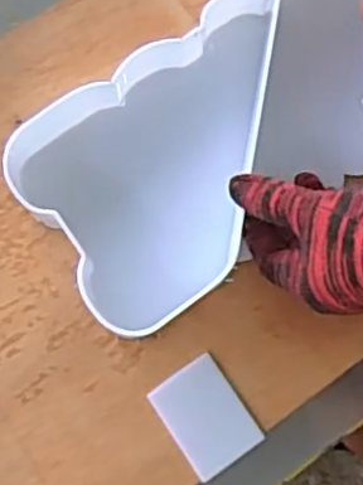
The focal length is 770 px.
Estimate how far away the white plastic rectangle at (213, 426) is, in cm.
50.2
